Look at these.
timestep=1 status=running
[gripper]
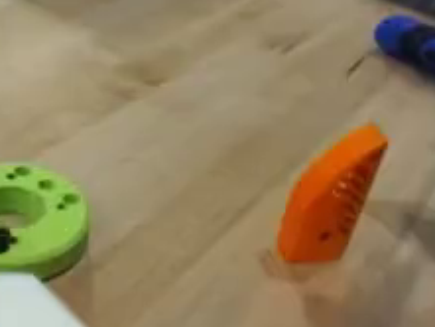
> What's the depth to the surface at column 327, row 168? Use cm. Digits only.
40.3
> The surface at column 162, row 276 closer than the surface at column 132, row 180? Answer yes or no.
yes
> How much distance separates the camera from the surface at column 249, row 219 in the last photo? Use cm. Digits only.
46.2
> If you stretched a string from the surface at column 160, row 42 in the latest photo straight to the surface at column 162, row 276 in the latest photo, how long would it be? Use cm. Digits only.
29.9
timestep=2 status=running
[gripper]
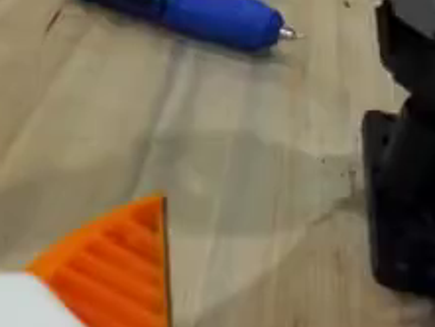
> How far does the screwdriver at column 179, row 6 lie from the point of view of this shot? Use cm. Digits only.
64.4
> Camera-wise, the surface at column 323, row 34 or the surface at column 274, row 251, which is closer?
surface at column 274, row 251
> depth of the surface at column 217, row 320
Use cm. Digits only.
38.4
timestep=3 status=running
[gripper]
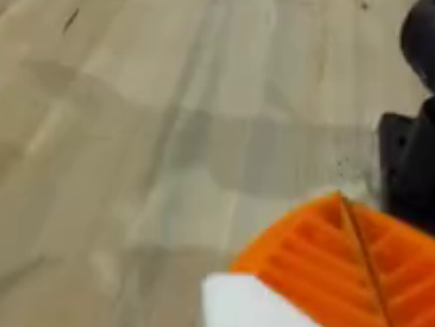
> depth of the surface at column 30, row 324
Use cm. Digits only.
35.4
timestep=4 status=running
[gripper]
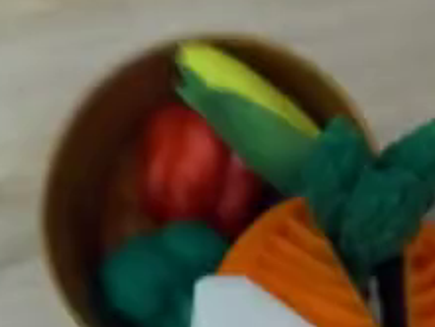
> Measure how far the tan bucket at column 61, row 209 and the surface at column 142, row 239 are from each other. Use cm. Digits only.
3.7
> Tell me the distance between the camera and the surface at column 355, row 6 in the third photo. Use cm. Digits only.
79.6
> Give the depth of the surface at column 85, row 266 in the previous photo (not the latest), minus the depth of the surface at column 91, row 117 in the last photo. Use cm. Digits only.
9.2
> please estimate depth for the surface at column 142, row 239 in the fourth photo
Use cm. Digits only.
30.3
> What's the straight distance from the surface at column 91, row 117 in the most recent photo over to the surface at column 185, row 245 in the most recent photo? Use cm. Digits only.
6.7
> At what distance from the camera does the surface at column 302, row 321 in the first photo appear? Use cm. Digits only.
39.7
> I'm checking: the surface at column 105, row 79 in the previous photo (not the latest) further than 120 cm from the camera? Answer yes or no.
no
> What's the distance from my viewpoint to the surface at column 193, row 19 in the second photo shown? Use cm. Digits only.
64.3
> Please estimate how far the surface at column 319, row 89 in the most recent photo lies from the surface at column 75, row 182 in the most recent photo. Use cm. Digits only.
11.1
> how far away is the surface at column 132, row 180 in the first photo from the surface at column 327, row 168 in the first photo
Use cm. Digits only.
13.7
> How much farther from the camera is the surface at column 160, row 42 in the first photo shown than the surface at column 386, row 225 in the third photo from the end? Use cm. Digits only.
17.9
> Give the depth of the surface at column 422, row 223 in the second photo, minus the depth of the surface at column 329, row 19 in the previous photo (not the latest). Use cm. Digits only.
-28.6
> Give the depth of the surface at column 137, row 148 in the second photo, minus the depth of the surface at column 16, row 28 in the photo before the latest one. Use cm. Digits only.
-11.2
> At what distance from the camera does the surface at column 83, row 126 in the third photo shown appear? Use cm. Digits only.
50.9
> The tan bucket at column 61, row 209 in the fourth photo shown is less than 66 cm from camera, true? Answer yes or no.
yes
